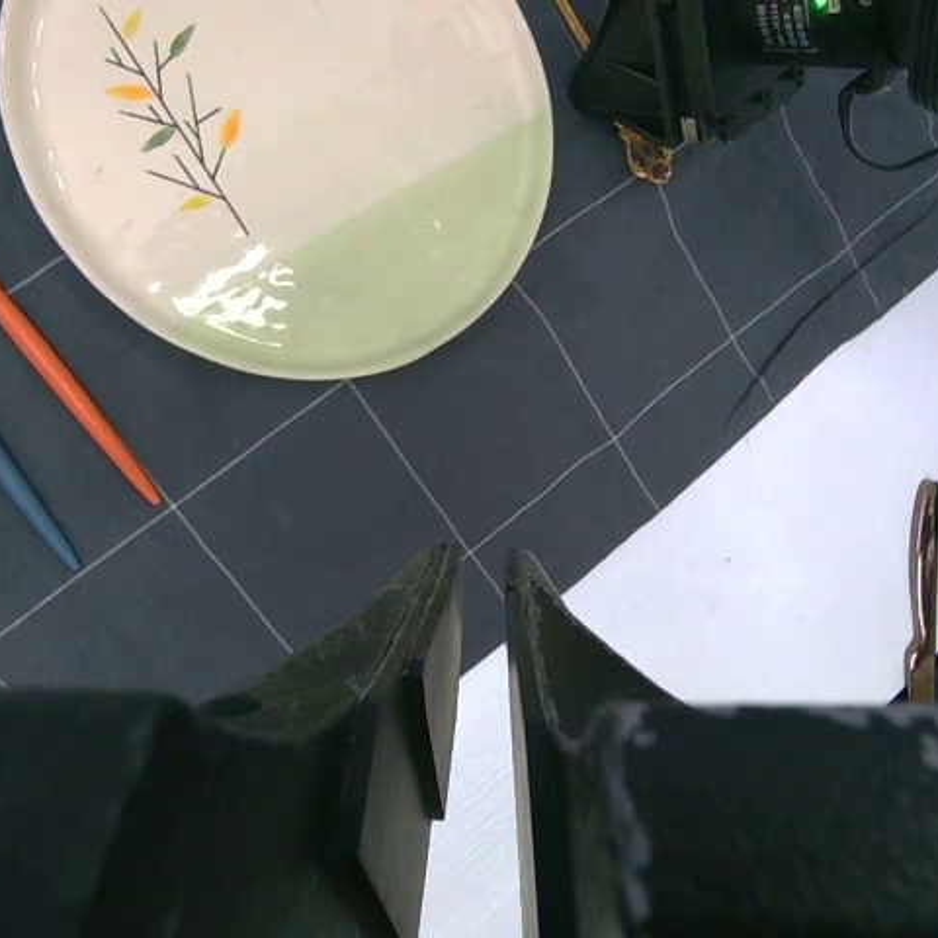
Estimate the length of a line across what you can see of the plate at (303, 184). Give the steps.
Real span ≈ 20.3 cm
Opposite edges: (26, 189), (548, 189)
Span in the image = 548 - 26 = 522 px
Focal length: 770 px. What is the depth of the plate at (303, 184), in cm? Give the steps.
Depth = focal length * real span / span in the image = 770 * 20.3 / 522 = 29.9 cm
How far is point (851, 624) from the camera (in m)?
0.433
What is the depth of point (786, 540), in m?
0.412
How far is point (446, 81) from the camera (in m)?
0.323
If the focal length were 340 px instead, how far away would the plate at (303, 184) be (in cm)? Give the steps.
Depth = focal length * real span / span in the image = 340 * 20.3 / 522 = 13.2 cm
